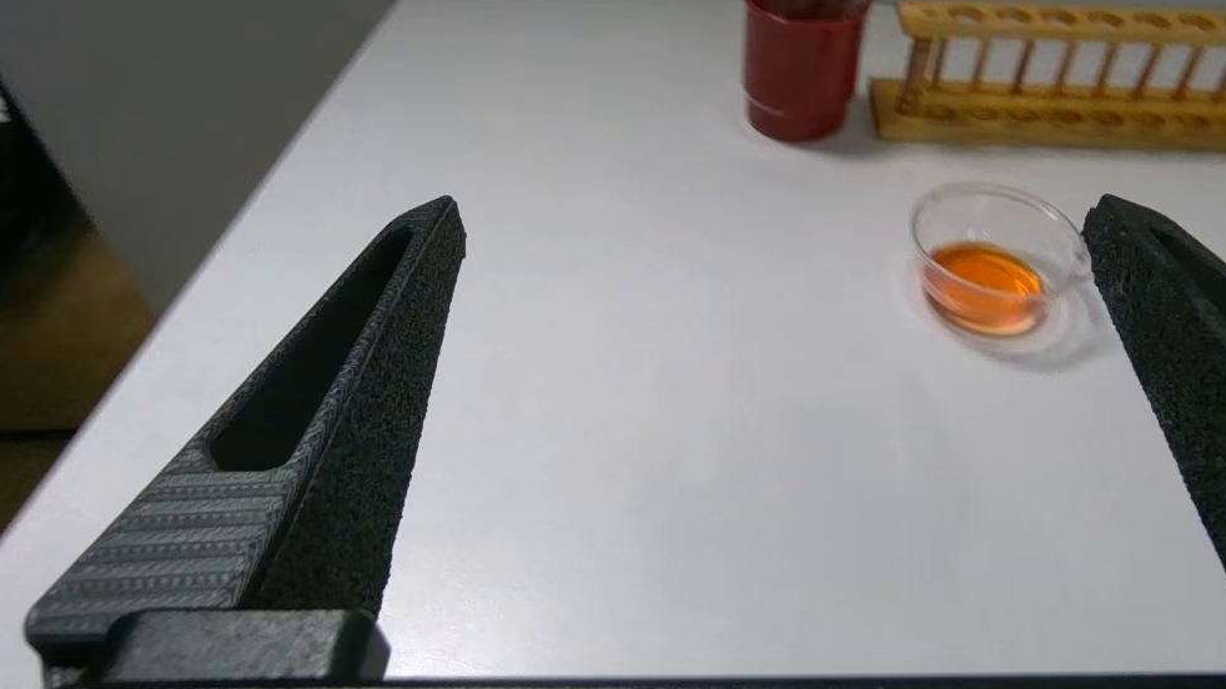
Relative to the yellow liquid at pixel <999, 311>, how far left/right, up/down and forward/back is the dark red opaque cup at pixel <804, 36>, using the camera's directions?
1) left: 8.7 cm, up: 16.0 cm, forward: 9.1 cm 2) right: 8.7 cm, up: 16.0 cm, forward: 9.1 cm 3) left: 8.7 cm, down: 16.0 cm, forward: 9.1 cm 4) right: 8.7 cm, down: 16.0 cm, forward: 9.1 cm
1
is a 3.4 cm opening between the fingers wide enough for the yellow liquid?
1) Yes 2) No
2
